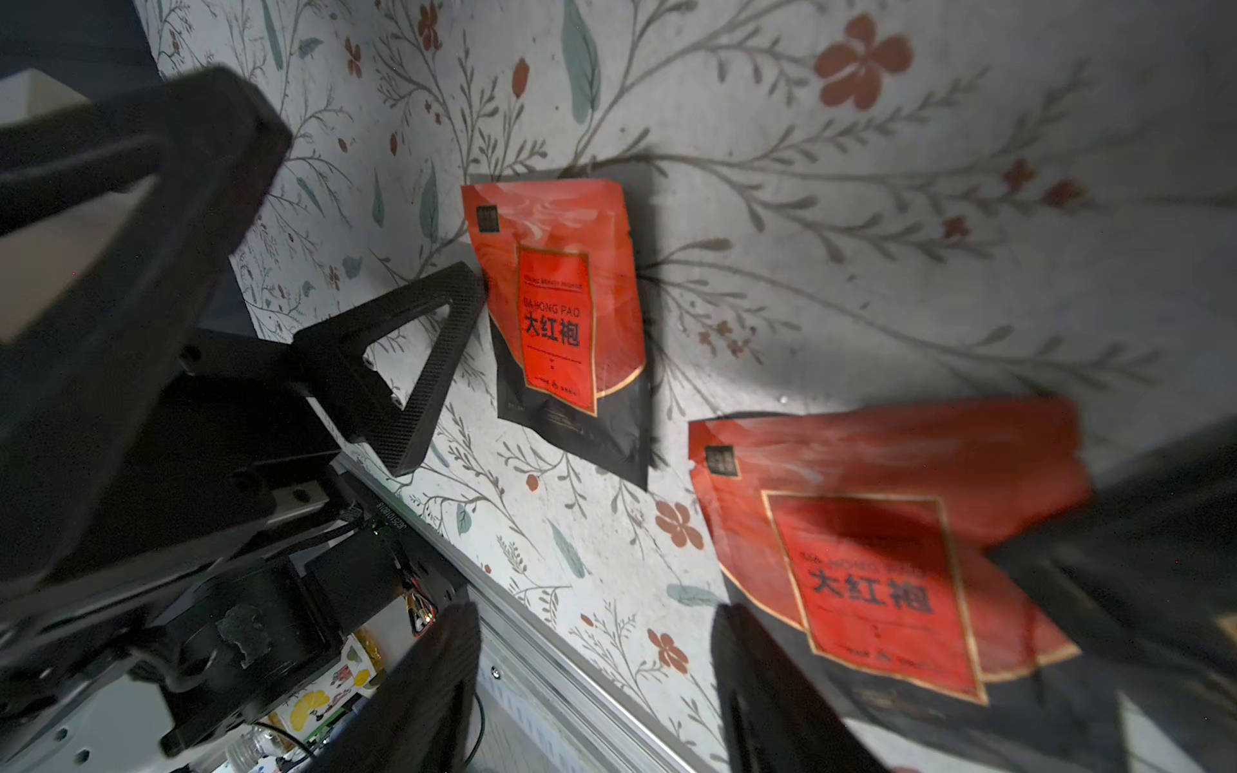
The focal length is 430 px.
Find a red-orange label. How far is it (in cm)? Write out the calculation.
Position in the image: (556, 288)
Endpoints: (554, 252), (557, 397)
Apparent size = √((557 − 554)² + (397 − 252)²) = 145 px
Real size ≈ 4.7 cm
Depth = focal length × real size ÷ apparent size = 430 × 4.7 ÷ 145 = 13.9 cm
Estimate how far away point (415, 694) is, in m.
0.064
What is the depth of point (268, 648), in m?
0.285
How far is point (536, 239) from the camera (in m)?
0.138
